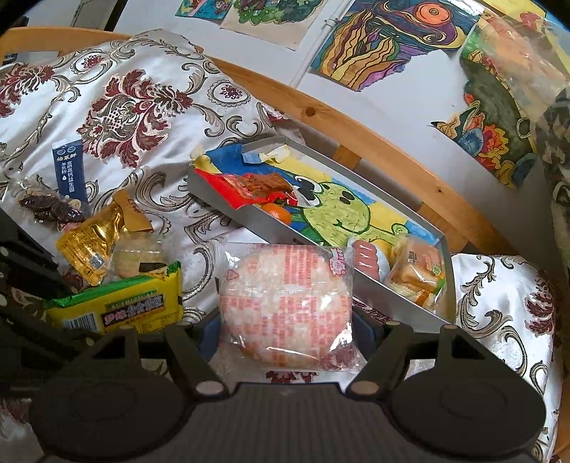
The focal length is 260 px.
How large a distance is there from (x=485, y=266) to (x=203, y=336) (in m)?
0.405

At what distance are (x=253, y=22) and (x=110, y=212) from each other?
23.72 inches

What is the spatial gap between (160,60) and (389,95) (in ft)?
1.431

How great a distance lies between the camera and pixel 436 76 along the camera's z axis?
0.388m

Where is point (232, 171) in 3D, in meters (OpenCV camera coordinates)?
(-0.076, -0.105, 0.354)

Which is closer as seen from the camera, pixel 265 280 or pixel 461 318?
pixel 265 280

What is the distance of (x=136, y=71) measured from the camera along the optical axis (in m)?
0.283

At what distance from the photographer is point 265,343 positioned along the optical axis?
117 millimetres

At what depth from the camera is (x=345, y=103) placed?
48.8 cm

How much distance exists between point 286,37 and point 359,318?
0.636 meters

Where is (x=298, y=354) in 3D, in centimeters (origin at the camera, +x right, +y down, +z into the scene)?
(0.5, 5.0, 11.5)

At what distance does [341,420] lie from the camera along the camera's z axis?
0.147 feet

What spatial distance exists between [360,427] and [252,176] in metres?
0.299

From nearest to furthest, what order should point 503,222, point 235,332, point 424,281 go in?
1. point 235,332
2. point 424,281
3. point 503,222

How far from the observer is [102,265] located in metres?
0.195

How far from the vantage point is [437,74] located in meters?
0.386

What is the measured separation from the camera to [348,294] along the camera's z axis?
13.0cm

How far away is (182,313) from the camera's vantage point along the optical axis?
0.670 feet

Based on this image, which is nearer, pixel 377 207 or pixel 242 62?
pixel 377 207

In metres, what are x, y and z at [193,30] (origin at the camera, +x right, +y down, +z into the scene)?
(-0.277, -0.642, 0.548)

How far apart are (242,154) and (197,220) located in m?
0.134

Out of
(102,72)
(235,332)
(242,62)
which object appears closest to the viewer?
(235,332)

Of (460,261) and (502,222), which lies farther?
(502,222)
